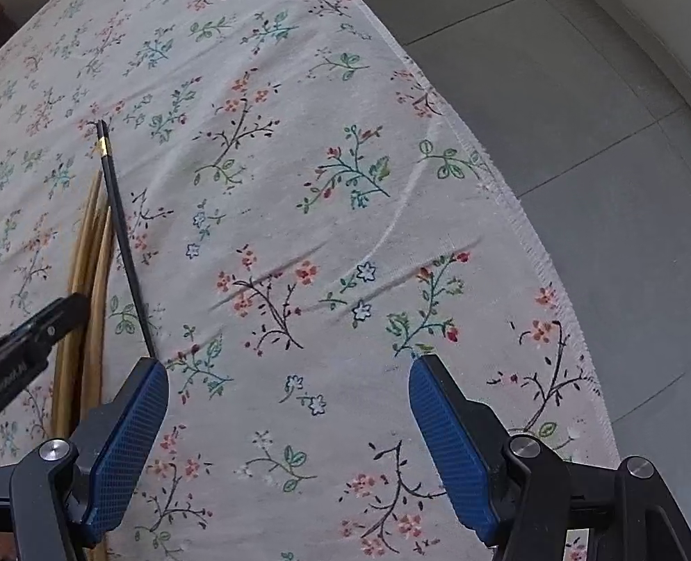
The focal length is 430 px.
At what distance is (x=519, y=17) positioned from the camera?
55.0 cm

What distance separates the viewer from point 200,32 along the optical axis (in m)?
0.274

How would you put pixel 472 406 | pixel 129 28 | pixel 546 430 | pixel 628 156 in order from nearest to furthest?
pixel 472 406 < pixel 546 430 < pixel 129 28 < pixel 628 156

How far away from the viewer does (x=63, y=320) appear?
208 mm

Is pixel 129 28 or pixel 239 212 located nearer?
pixel 239 212

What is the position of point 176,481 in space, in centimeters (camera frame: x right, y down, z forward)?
(-8.7, 11.0, 20.0)

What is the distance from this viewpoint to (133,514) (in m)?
0.201

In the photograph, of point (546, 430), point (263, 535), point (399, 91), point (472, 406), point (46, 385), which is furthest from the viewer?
point (46, 385)

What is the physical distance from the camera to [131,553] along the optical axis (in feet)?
0.641

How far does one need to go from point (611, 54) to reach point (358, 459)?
0.665m

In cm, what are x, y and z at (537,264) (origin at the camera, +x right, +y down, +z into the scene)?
(8.7, -0.6, 18.1)

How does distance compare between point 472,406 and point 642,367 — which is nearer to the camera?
point 472,406

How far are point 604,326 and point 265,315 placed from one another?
43.5 cm

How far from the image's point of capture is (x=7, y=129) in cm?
32.7

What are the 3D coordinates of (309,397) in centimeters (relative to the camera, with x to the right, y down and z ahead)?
(-1.6, 5.4, 19.2)

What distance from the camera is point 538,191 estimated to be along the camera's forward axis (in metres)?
0.500

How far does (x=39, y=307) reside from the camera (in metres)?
0.260

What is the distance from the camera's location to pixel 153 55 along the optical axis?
28.2cm

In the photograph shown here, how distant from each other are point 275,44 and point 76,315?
0.698 feet

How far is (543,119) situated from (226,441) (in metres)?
0.545

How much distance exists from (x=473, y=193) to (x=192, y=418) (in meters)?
0.180

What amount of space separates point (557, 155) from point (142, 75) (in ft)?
1.613

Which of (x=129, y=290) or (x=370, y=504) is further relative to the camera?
(x=129, y=290)
